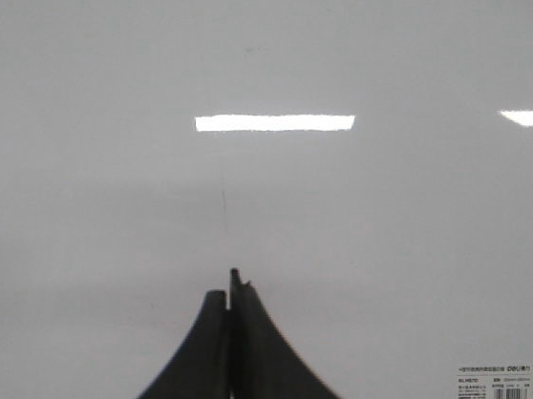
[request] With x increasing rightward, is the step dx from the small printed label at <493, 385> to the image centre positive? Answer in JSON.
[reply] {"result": "no"}
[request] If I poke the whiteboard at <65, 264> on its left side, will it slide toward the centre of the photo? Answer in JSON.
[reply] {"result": "yes"}
